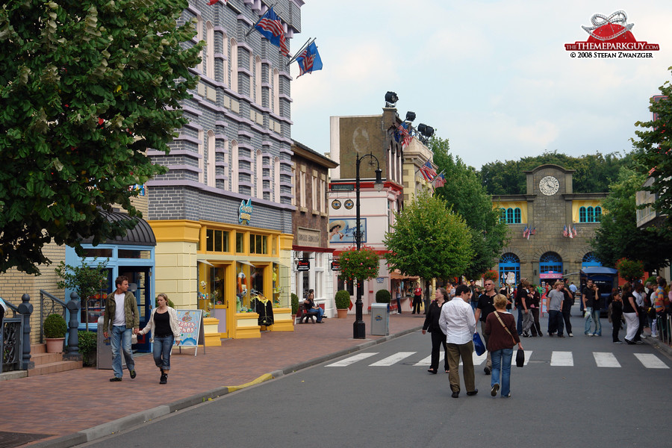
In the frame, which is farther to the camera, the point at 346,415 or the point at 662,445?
the point at 346,415

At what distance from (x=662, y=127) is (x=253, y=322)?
45.7ft

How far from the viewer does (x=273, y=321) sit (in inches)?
1184

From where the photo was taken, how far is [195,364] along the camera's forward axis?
18.5m

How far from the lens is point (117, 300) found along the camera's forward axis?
15.6 m

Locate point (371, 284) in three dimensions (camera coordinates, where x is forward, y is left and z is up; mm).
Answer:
(53188, -2255, -3870)

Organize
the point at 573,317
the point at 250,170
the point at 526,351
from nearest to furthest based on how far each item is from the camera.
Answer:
the point at 526,351, the point at 250,170, the point at 573,317

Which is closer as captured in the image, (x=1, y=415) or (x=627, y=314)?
(x=1, y=415)

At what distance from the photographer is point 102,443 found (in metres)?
9.74

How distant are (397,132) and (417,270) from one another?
13324 millimetres

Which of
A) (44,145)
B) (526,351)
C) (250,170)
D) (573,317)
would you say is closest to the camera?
(44,145)

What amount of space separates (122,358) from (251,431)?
7926 mm

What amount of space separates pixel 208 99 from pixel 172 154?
113 inches

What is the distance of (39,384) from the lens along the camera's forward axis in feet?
48.7

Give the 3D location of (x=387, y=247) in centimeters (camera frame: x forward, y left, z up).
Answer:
(4991, -305, -140)

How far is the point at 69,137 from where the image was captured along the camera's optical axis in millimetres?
8828

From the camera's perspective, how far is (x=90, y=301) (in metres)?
19.5

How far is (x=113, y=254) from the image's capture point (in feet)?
64.3

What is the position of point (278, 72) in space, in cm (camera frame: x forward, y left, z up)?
(3212, 219, 584)

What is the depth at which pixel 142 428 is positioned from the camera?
35.3ft

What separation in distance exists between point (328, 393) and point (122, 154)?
632 centimetres

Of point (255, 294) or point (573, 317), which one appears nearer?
point (255, 294)

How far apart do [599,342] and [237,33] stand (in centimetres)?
1541
